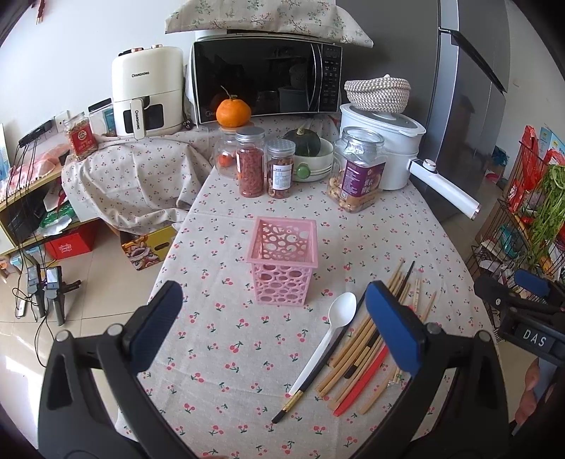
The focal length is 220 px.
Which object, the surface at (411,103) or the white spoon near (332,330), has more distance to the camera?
the surface at (411,103)
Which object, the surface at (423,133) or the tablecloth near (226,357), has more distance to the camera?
the surface at (423,133)
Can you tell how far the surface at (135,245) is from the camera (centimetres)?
about 61 centimetres
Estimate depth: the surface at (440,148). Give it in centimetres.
about 47 centimetres
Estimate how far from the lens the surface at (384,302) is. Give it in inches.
about 3 inches
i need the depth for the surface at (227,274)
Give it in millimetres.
about 328 millimetres
